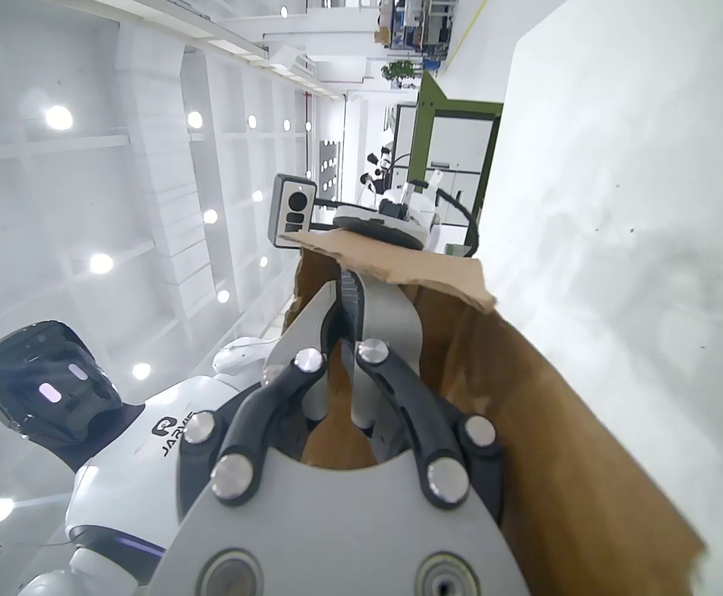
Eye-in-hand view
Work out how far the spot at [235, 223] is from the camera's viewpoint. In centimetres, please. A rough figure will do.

415cm from the camera.

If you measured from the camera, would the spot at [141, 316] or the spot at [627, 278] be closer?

It looks like the spot at [627, 278] is nearer.

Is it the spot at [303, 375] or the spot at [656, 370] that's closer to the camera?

Closer: the spot at [303, 375]

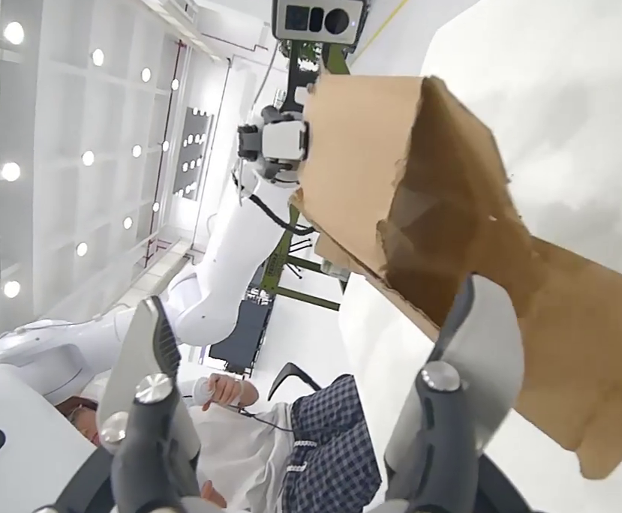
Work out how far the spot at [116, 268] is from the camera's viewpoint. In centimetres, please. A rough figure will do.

499cm from the camera.

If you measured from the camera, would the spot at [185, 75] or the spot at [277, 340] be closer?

It looks like the spot at [277, 340] is nearer.

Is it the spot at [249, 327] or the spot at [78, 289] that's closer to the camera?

Closer: the spot at [249, 327]

